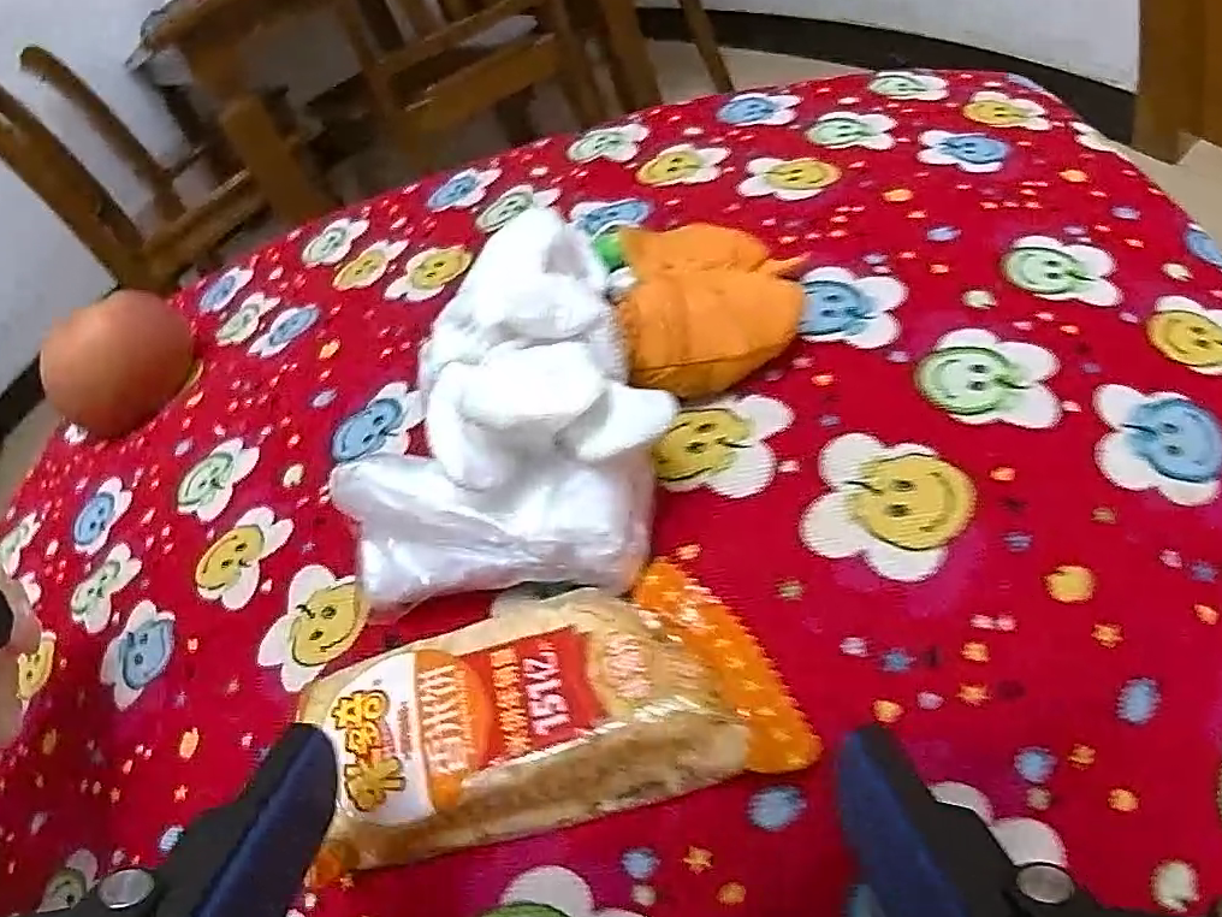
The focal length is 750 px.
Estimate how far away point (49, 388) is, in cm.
28.0
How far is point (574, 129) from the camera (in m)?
1.726
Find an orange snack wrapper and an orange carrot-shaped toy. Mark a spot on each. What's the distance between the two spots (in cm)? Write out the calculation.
Orange snack wrapper: pixel (551, 721), depth: about 12.6 cm
Orange carrot-shaped toy: pixel (700, 305), depth: about 18.1 cm
Gap in the image plane: about 9.7 cm
Depth gap = 18.1 - 12.6 = 5.5 cm
Total distance = sqrt(gap in the image plane^2 + depth gap^2) = sqrt(9.7^2 + 5.5^2) = 11.2 cm
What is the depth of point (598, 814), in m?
0.132
